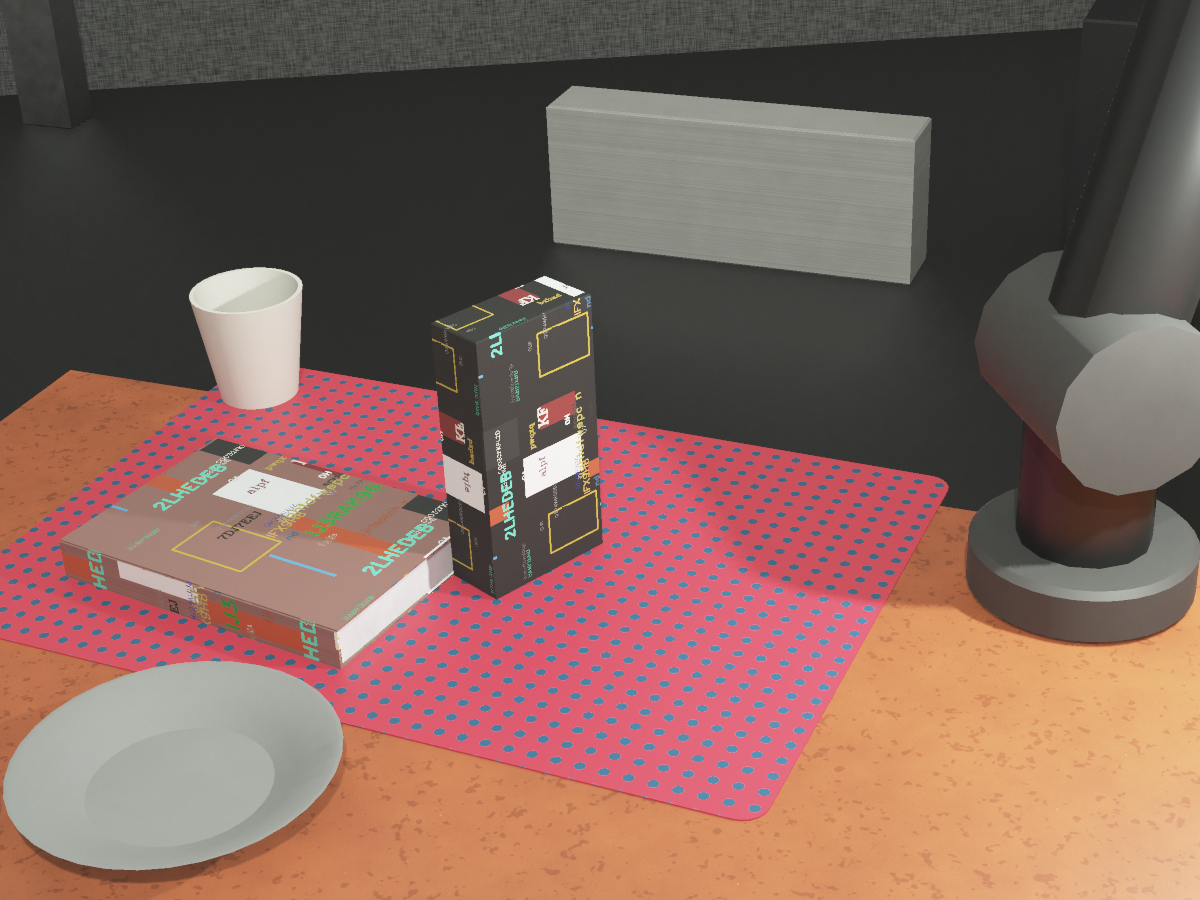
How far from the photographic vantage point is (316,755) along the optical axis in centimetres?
102.8

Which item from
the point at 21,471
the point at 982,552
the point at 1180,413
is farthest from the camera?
the point at 21,471

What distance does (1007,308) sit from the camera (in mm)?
1106

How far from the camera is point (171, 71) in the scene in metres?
4.568

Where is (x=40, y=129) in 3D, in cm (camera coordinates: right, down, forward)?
(-122.7, -70.3, 434.8)

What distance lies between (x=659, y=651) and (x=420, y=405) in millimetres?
352

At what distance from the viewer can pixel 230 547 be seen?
3.908 feet

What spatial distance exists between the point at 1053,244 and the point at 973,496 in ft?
3.034

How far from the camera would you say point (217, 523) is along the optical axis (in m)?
1.217

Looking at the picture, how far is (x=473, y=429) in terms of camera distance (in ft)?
3.696

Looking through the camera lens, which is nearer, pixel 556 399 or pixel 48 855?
pixel 48 855

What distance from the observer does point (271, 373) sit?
139.1cm

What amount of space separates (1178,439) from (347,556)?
0.479 metres

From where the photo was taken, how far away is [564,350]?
3.755 ft

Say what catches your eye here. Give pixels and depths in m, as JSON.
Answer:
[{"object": "plate", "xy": [173, 765], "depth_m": 1.044}, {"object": "cup", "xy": [251, 339], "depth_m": 1.370}]

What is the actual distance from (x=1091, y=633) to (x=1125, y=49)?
2086 millimetres

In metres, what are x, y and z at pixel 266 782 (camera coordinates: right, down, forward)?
(-0.173, 0.172, 1.028)

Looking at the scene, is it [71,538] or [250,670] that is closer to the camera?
[250,670]
